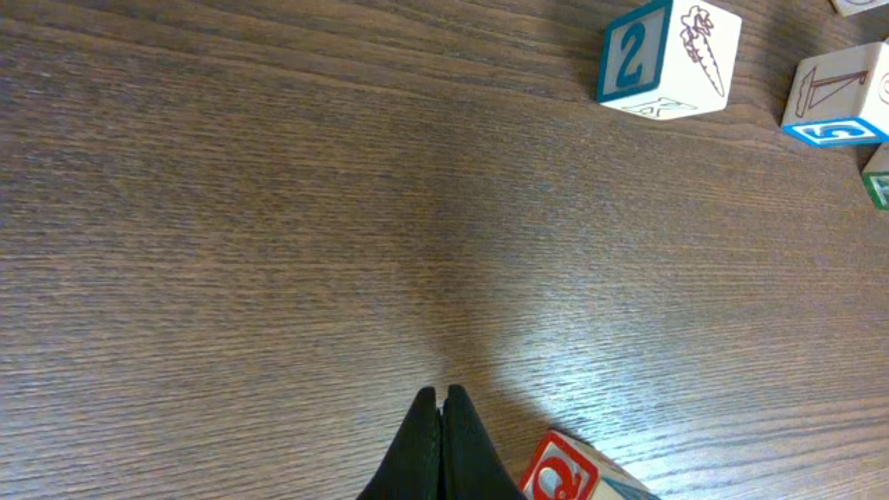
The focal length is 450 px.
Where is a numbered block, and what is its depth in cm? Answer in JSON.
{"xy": [671, 42], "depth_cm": 13.8}
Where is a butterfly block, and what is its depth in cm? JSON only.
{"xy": [572, 472], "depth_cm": 15.5}
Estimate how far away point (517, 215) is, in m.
0.16
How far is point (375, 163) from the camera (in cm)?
13.9
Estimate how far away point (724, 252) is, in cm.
20.0
